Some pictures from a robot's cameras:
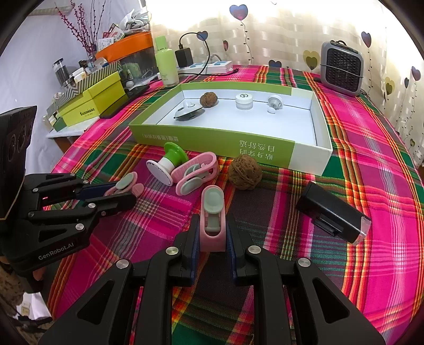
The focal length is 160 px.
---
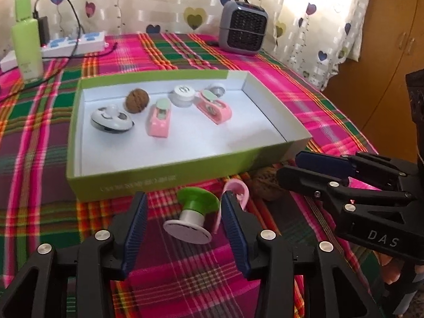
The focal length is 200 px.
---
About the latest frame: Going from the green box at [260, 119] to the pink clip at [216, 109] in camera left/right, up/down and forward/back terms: 66 mm left, 6 mm up and 33 mm back.
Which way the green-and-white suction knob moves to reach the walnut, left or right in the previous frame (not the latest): right.
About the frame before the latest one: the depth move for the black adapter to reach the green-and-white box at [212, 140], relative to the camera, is closer
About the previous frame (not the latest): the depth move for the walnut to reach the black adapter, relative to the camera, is farther
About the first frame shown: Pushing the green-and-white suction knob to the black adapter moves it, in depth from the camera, farther
